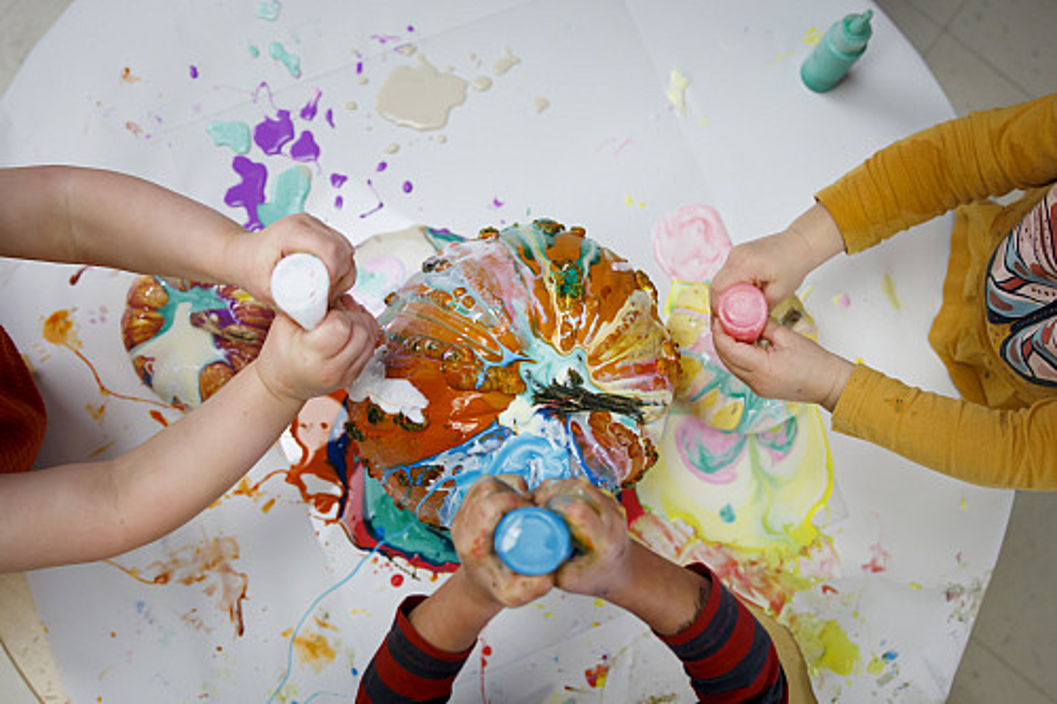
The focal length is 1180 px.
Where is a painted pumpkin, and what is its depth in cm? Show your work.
Location: (514, 368)
Edge pixels: (349, 436), (654, 313)
Span in pixels = √((654 − 349)² + (436 − 313)²) = 329 px
Actual span ≈ 27.0 cm
Distance from the camera = focal length × actual span / span in pixels = 1180 × 27.0 / 329 = 96.8 cm
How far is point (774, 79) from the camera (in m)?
1.28
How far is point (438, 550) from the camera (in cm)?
114.9
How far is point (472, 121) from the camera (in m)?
1.26
